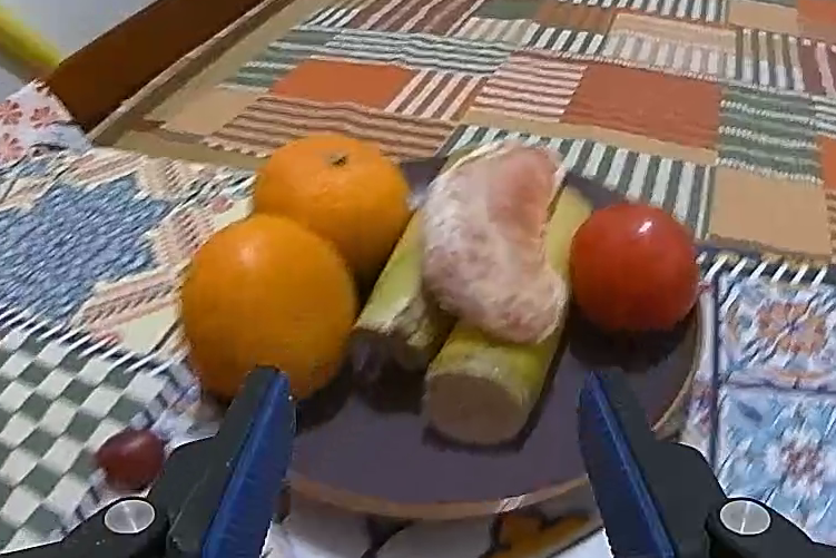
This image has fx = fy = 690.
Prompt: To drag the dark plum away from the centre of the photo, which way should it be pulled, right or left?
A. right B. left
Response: B.

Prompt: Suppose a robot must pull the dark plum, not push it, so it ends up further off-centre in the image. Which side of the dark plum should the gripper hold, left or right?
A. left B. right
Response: A.

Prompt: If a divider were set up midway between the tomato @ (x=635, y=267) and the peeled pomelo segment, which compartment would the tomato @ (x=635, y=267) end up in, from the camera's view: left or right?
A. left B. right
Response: B.

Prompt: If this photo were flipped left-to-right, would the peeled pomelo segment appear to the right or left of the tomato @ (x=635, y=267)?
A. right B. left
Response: A.

